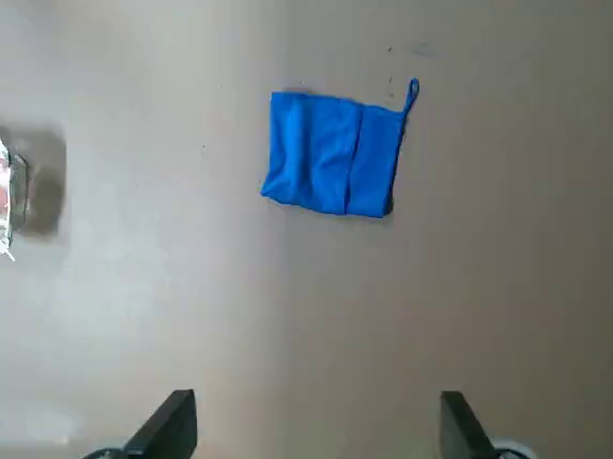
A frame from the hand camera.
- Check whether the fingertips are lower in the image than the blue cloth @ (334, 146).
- yes
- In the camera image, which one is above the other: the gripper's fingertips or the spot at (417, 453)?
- the gripper's fingertips
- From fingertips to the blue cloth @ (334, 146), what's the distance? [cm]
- 43.7 cm
